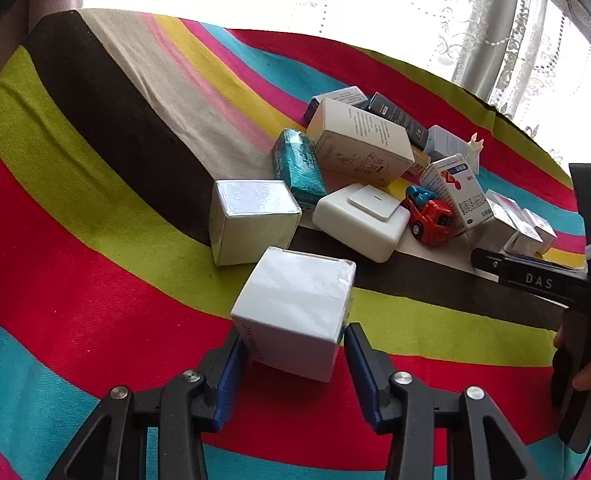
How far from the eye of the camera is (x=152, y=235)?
0.430 ft

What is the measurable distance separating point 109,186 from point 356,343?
0.484 feet

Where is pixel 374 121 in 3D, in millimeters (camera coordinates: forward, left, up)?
(213, -73, 112)

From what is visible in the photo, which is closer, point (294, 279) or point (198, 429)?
point (198, 429)

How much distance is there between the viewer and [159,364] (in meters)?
0.10

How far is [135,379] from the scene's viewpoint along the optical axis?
0.09 metres

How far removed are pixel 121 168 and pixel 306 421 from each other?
0.537ft

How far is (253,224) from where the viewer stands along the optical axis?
0.426 feet

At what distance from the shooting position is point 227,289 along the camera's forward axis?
137 millimetres

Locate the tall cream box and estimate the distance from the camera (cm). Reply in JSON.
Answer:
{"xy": [360, 142], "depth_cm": 20.0}

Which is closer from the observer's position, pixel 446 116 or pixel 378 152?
pixel 378 152

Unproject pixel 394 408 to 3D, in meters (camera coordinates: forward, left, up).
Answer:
(0.065, -0.032, -0.053)

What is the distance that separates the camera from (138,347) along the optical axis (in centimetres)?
9.8

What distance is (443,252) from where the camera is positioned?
20.3 cm

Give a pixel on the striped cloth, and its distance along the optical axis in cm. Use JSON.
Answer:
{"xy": [92, 223], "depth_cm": 10.6}

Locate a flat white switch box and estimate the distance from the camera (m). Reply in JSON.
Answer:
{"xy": [360, 219], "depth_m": 0.164}

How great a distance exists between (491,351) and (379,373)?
0.14 m

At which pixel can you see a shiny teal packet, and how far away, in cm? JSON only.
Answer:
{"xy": [300, 171], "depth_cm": 17.8}

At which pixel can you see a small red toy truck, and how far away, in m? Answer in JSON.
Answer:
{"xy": [431, 219], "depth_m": 0.189}

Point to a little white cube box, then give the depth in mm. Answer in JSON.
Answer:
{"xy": [295, 306], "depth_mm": 91}

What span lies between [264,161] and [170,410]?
186mm

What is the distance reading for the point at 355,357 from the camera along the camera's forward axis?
93mm

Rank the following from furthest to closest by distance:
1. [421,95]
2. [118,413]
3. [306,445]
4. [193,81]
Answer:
[421,95] > [193,81] > [306,445] > [118,413]
